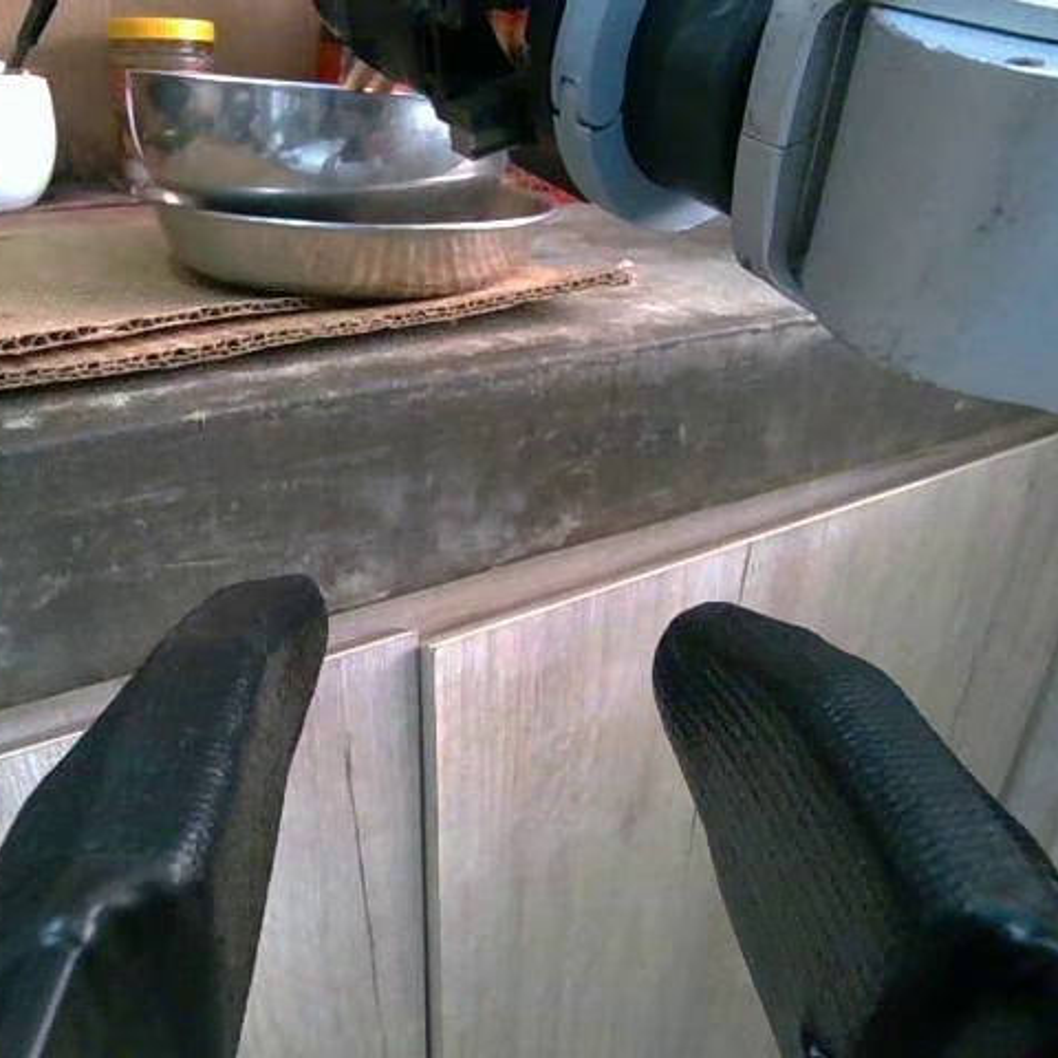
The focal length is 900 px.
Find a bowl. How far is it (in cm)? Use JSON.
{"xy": [241, 144], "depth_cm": 29.2}
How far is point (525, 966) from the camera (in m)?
0.422
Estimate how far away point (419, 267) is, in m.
0.307
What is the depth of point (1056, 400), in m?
0.115
